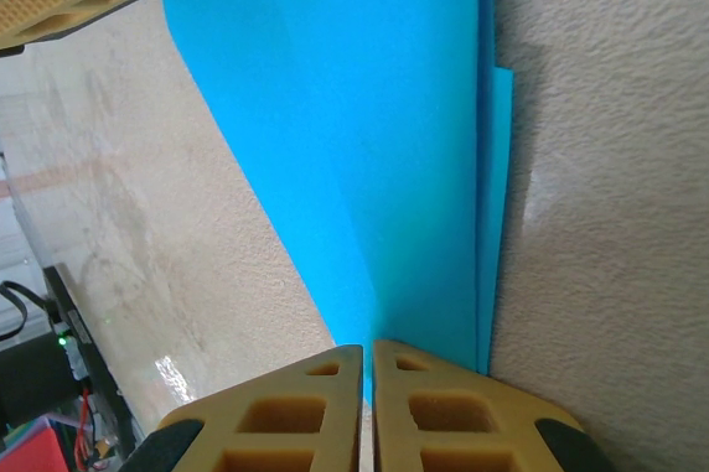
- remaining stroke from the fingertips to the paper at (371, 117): 0.6cm
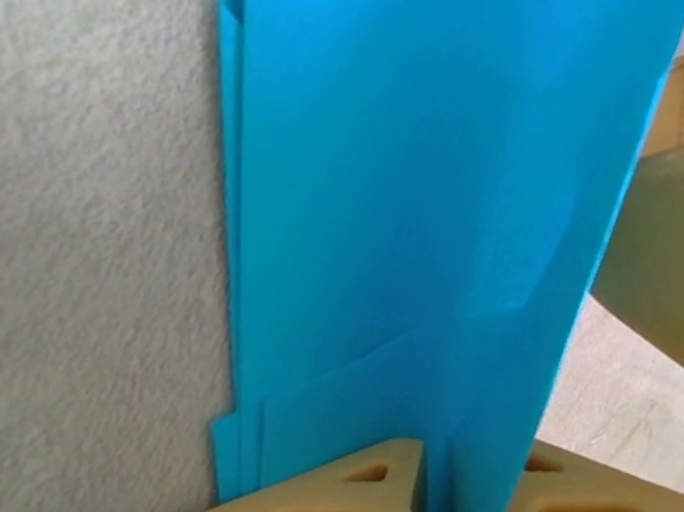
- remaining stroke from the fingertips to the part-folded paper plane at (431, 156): 0.8cm
